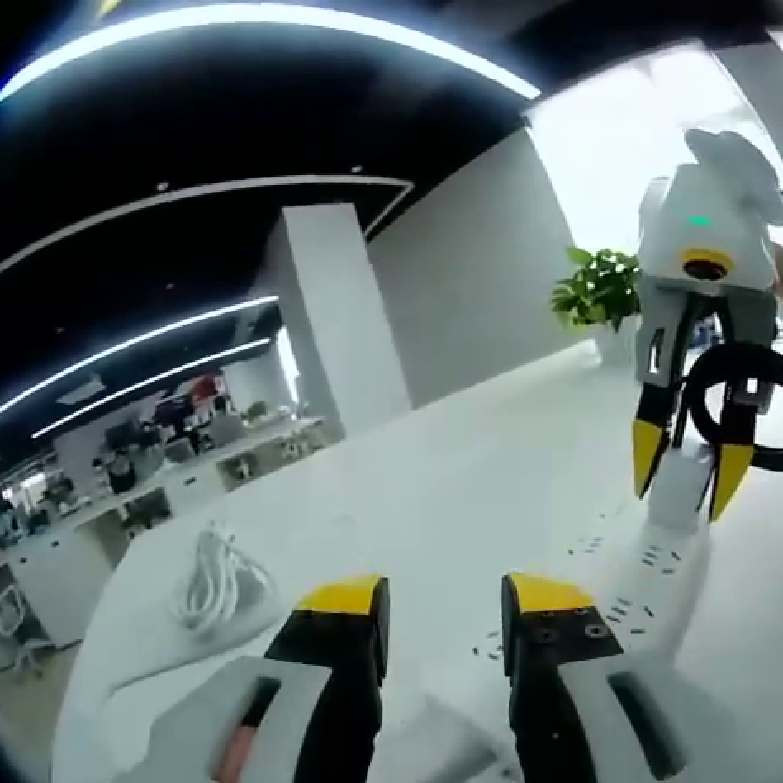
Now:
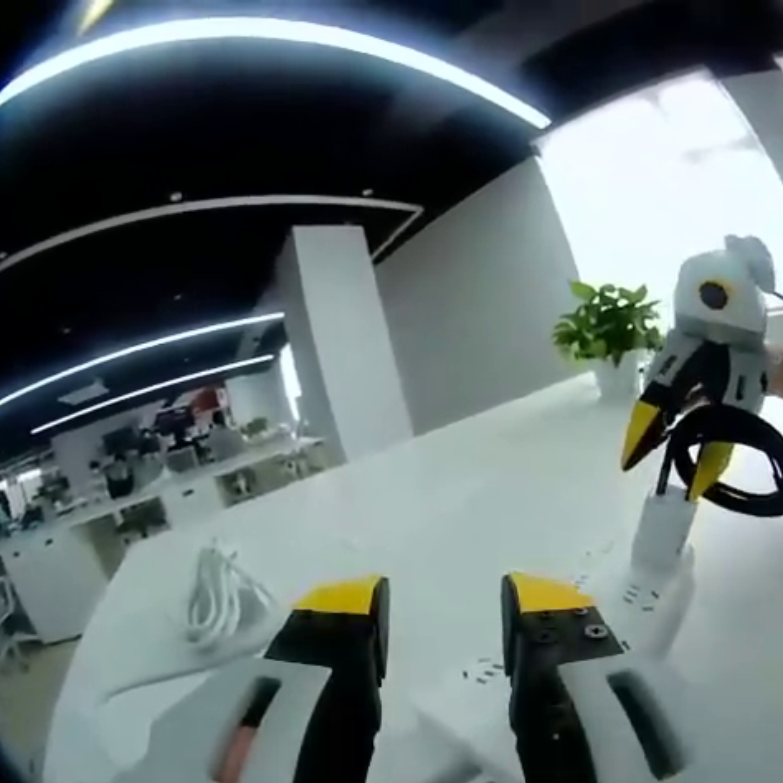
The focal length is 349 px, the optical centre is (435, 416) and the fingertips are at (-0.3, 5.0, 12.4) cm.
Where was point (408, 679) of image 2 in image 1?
[414, 662]
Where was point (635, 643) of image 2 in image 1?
[655, 610]
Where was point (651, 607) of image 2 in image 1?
[672, 569]
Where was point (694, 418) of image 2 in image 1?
[708, 360]
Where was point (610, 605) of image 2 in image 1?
[626, 570]
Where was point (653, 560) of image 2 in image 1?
[670, 519]
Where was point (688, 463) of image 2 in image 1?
[704, 414]
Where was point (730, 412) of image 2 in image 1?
[747, 350]
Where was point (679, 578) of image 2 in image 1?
[699, 537]
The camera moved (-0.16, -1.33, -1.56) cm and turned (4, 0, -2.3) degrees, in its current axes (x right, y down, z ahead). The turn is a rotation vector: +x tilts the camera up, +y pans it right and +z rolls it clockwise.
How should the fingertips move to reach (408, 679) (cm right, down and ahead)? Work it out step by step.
Same point in image 1: (414, 662)
Lens distortion: too large to triangulate
Depth: about 17.9 cm
Right of the camera: about -1.8 cm
Down from the camera: about 17.1 cm
Offset = (right, down, depth) - fingertips = (-1.8, 17.1, 17.9) - (-0.3, 5.0, 12.4) = (-1.5, 12.1, 5.5) cm
Between the fingers? no
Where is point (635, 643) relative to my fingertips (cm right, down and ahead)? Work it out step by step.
Same point in image 1: (655, 610)
Lens distortion: too large to triangulate
Depth: about 14.2 cm
Right of the camera: about 11.3 cm
Down from the camera: about 12.8 cm
Offset = (right, down, depth) - fingertips = (11.3, 12.8, 14.2) - (-0.3, 5.0, 12.4) = (11.6, 7.8, 1.8) cm
Between the fingers? no
